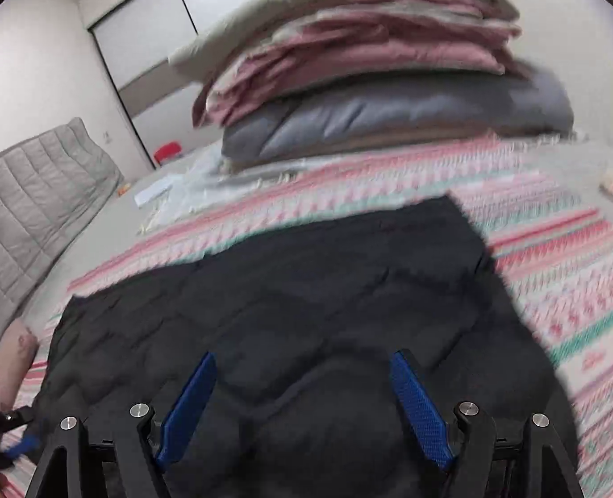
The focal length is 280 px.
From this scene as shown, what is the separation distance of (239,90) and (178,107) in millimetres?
1372

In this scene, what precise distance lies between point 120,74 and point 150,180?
44.27 inches

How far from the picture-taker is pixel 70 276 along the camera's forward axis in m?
0.56

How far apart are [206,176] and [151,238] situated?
0.955 feet

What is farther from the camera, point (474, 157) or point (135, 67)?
point (135, 67)

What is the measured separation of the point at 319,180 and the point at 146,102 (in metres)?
1.73

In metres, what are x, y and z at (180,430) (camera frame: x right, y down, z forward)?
(-0.040, 0.055, 0.065)

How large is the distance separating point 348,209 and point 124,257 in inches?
18.74

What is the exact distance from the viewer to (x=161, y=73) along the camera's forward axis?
54.55 inches

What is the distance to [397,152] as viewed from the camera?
1.668ft

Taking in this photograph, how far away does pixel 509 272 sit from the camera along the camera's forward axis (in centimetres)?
22.7

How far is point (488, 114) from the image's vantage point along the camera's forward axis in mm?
442

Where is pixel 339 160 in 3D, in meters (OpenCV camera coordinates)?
(0.065, -0.179, 0.538)

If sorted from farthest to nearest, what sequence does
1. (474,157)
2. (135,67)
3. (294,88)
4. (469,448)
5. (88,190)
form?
1. (135,67)
2. (88,190)
3. (294,88)
4. (474,157)
5. (469,448)

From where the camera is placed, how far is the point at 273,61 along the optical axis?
0.49 m

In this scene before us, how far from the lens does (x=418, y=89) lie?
0.47 meters

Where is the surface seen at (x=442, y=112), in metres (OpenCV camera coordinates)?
(0.278, -0.290, 0.471)

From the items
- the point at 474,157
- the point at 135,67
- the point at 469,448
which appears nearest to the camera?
the point at 469,448

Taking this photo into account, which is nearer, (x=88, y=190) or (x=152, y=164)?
(x=88, y=190)

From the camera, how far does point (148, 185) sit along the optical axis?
1016mm

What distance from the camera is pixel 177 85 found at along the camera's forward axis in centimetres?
145.4

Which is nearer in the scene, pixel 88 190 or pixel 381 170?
pixel 381 170

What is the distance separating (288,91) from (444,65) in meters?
0.34
